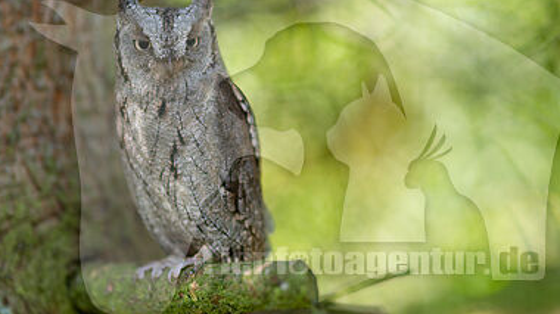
How far off is the mossy branch at x=195, y=291 from whoever took this picture? Answer: 52.0 centimetres.
